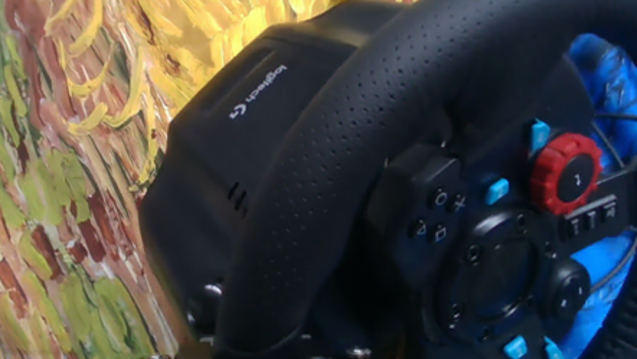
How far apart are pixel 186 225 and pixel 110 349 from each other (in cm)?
15.6

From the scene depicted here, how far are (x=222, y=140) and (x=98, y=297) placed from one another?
189mm

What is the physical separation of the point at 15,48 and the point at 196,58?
0.528 ft

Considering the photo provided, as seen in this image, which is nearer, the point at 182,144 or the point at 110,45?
the point at 182,144

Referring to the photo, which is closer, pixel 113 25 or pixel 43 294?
pixel 43 294

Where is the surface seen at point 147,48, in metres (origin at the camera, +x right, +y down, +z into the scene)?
(-0.139, -0.107, 0.519)

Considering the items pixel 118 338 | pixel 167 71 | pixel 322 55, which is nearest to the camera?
pixel 322 55

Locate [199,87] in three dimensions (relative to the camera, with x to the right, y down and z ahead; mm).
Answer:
(-93, -72, 502)

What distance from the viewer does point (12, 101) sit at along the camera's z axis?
0.516 meters

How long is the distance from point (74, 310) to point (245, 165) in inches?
8.55

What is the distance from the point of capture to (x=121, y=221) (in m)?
0.478

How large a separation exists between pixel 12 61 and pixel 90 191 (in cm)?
14.1

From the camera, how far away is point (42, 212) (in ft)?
1.591

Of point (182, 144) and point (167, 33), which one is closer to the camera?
point (182, 144)

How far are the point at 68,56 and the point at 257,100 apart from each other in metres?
0.250

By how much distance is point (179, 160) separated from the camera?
0.374m

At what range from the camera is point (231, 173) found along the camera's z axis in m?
0.334

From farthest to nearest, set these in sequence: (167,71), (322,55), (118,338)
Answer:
(167,71) > (118,338) > (322,55)

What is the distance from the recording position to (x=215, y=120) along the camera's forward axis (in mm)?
363

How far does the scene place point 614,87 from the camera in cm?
45.0

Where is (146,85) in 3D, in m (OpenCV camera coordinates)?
(-0.137, -0.075, 0.508)

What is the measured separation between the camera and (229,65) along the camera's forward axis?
1.314ft

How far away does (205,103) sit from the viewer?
0.381 m
